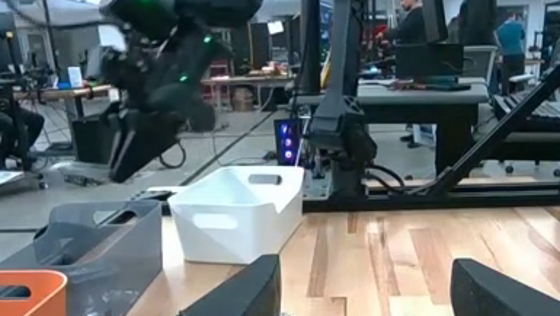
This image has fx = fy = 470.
camera to the spot at pixel (201,63) distance pls
Options: 44.0 inches | 20.6 inches | 4.5 inches | 9.6 inches
20.6 inches
distance from camera to the spot at pixel (195,169)?
Options: 69.0 inches | 133.8 inches | 259.5 inches | 503.5 inches
133.8 inches
What's the 3D distance the spot at pixel (265,313) to the spot at pixel (15,128)?
Options: 157.5 inches | 295.6 inches
157.5 inches
